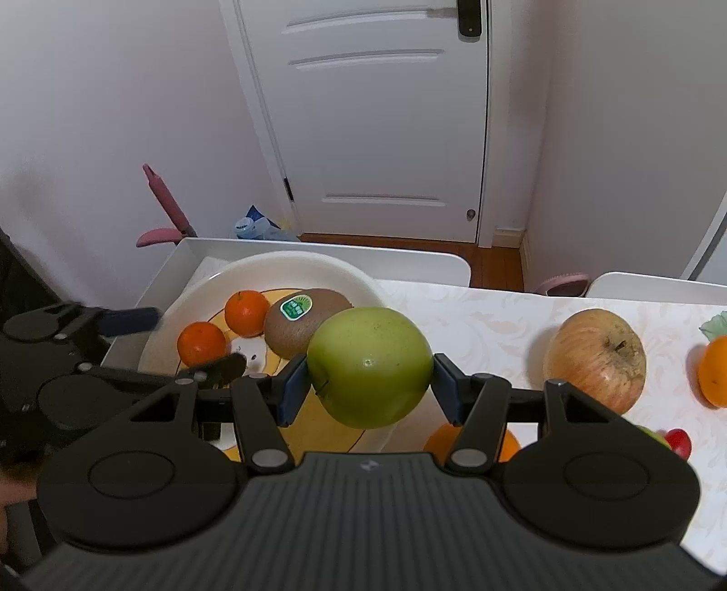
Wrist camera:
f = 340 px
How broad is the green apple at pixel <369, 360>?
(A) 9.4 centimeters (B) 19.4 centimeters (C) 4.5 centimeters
(C)
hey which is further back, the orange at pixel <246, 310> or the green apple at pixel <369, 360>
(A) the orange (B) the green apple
(A)
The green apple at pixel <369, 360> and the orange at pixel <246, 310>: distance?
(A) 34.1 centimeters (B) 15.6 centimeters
(B)
